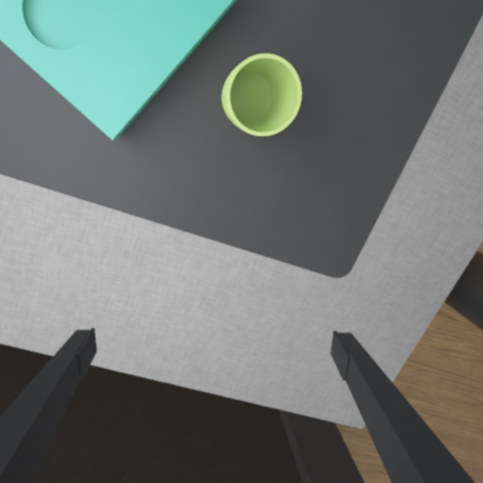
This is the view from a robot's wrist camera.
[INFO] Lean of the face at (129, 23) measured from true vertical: 90 deg
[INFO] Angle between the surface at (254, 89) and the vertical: 90 deg
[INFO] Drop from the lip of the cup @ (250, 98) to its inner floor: 6.7 centimeters
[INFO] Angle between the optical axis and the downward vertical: 22 deg
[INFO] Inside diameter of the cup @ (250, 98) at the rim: 5.2 centimeters
